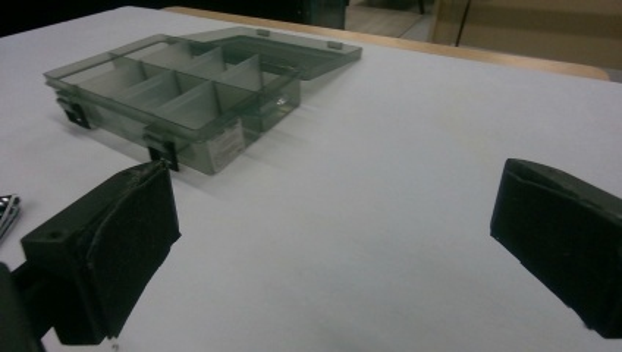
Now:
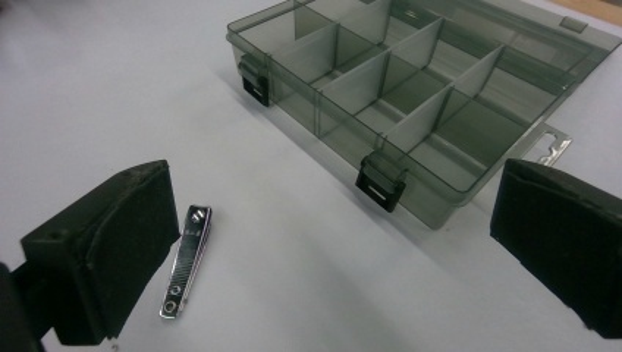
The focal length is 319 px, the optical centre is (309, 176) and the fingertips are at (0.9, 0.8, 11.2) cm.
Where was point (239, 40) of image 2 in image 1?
[55, 81]
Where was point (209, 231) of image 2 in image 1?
[16, 214]
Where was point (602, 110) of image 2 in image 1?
[347, 89]
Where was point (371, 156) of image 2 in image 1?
[147, 130]
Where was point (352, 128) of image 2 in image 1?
[133, 116]
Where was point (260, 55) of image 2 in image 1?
[70, 87]
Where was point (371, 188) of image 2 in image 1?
[162, 158]
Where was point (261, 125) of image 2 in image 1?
[83, 142]
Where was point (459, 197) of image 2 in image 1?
[197, 134]
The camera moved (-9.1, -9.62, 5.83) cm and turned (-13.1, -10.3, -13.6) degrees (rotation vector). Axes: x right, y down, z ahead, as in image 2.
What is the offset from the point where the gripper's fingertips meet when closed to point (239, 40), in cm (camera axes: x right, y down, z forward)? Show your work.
Match in image 1: (55, 81)
Lens distortion: small
With the camera's turn undone = (55, 81) rotated by (13.1, 10.3, 13.6) degrees = (151, -42)
Shift in x = 151 - 239 = -88 px
Pixels from centre = 151 - 309 = -158 px
Depth = (focal length * move right - pixels from centre * move ahead) / shift = (319 * (-9.1) - (-158) * 5.83) / (-88) = (-2902.9 - (-921.14)) / (-88) = -1981.76 / (-88) = 22.5 cm
Right of the camera = (x - centre x) * depth / focal length = (239 - 309) * 22.5 / 319 = -4.9 cm
Down from the camera = (y - centre y) * depth / focal length = (40 - 176) * 22.5 / 319 = -9.6 cm
From the fingertips = (right, down, depth) - fingertips = (-4.9, -9.6, 22.5) - (0.9, 0.8, 11.2) = (-5.8, -10.4, 11.3) cm
Between the fingers? no
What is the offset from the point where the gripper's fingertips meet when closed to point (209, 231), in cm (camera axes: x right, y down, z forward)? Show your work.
Match in image 1: (16, 214)
Lens distortion: small
With the camera's turn undone = (16, 214) rotated by (13.1, 10.3, 13.6) degrees = (110, 85)
Shift in y = 85 - 231 = -146 px
Pixels from centre = 85 - 176 = -91 px
Depth = (focal length * move down - pixels from centre * move ahead) / shift = (319 * (-9.62) - (-91) * 5.83) / (-146) = (-3068.78 - (-530.53)) / (-146) = -2538.25 / (-146) = 17.4 cm
Right of the camera = (x - centre x) * depth / focal length = (209 - 309) * 17.4 / 319 = -5.5 cm
Down from the camera = (y - centre y) * depth / focal length = (231 - 176) * 17.4 / 319 = 3.0 cm
From the fingertips = (right, down, depth) - fingertips = (-5.5, 3.0, 17.4) - (0.9, 0.8, 11.2) = (-6.4, 2.2, 6.2) cm
Between the fingers? no
